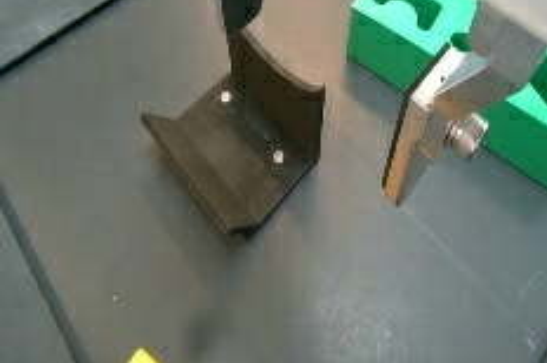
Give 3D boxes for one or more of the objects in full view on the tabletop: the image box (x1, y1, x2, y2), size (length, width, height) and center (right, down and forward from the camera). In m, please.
black plastic bracket: [141, 31, 325, 236]; [0.118, 0.106, 0.060]; [-0.036, -0.038, 0.322] m

